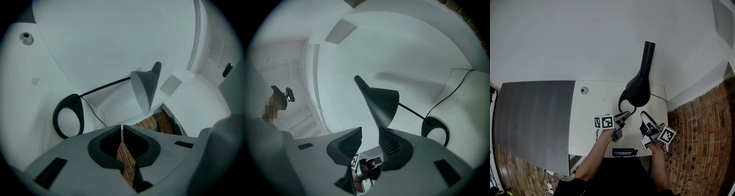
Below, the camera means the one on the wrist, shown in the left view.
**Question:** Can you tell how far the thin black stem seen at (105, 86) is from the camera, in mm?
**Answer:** approx. 229 millimetres

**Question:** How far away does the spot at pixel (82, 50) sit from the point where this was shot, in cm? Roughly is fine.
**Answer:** approx. 18 centimetres

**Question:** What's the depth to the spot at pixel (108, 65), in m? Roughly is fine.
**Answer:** approx. 0.27 metres

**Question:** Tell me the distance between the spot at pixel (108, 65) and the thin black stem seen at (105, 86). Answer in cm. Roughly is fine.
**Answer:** approx. 12 centimetres

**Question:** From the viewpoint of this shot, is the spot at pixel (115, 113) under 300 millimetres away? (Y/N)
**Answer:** N

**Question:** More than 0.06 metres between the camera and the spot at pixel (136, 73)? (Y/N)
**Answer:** Y

